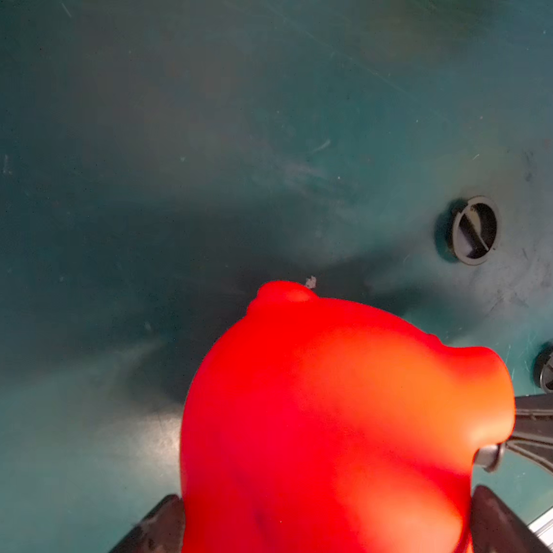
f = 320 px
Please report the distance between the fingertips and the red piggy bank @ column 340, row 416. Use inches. About 1.0 inches straight-line.
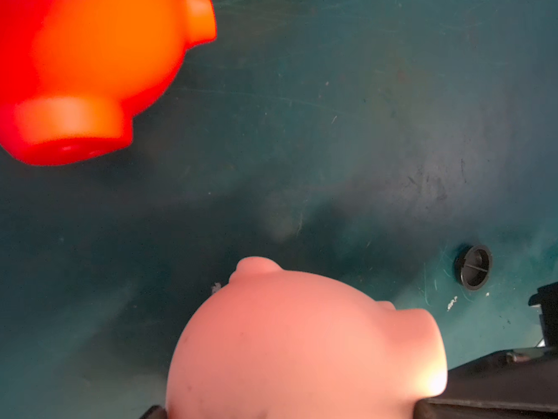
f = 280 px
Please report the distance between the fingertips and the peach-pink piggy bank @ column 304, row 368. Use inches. About 0.9 inches straight-line.
